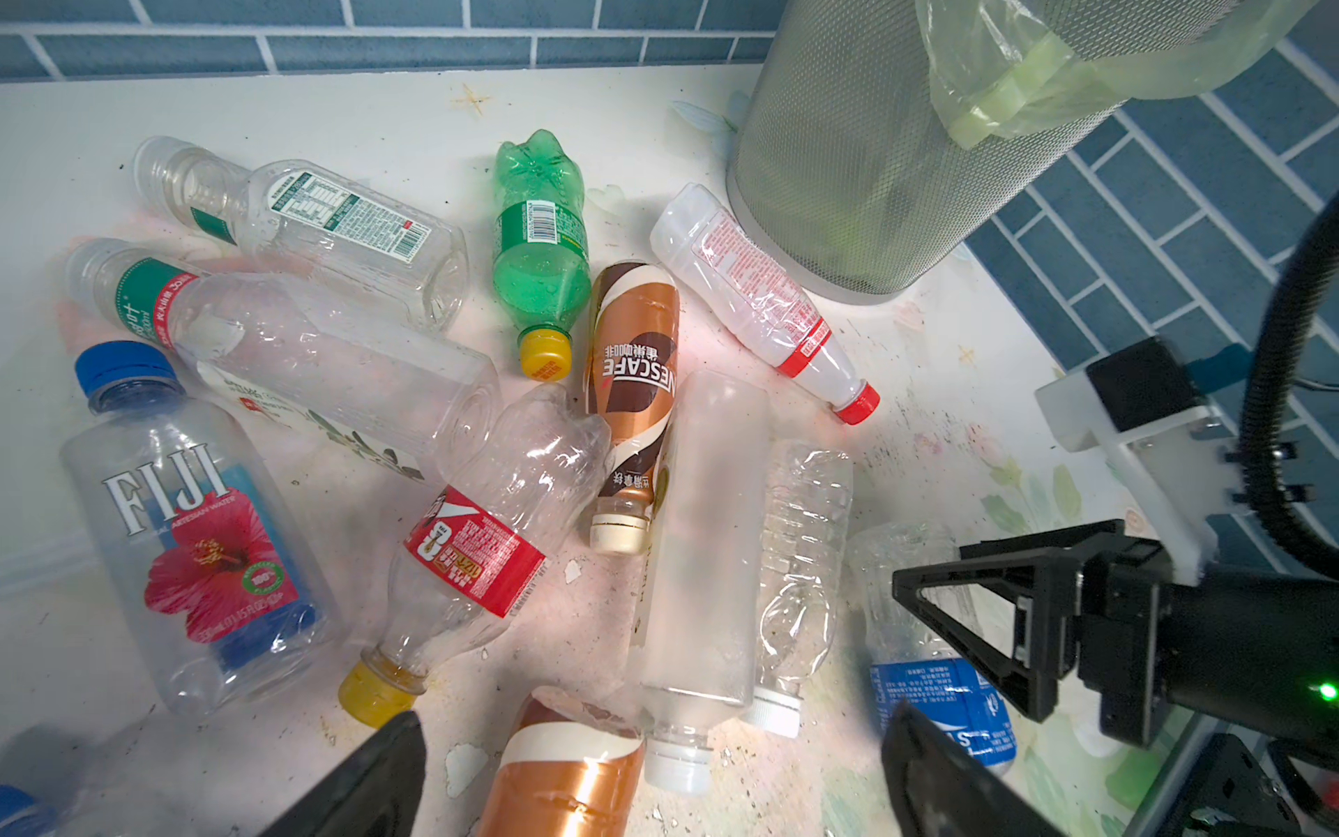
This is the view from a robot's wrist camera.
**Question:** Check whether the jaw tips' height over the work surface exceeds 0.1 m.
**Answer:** yes

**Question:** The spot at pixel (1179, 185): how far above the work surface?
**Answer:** 0.125 m

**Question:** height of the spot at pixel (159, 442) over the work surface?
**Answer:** 0.054 m

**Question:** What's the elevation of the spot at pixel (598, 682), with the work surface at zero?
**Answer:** 0.000 m

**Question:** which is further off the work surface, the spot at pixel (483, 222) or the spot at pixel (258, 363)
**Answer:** the spot at pixel (258, 363)

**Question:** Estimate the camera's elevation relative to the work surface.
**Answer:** 0.278 m

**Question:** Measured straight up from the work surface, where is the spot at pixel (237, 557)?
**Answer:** 0.054 m

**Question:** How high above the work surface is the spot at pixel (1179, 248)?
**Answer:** 0.099 m

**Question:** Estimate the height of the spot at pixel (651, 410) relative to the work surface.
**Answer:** 0.051 m

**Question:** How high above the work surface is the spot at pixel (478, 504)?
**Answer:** 0.067 m

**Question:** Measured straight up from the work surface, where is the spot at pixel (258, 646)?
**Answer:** 0.050 m

